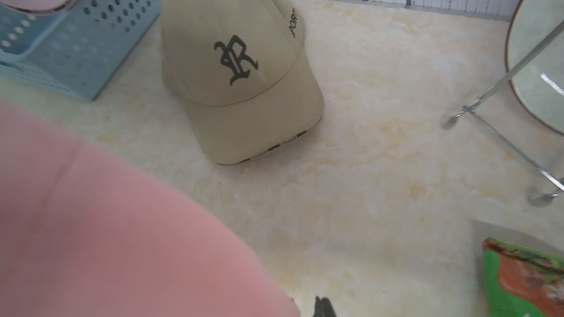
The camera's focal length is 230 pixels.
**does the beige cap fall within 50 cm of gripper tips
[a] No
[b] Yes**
b

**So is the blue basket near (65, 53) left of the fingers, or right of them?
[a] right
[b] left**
b

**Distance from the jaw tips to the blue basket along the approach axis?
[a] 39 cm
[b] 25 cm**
b

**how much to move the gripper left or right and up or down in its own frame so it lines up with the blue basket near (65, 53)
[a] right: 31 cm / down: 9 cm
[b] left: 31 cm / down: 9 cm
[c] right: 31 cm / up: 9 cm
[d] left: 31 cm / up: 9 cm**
d

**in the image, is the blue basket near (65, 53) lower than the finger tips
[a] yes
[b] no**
b

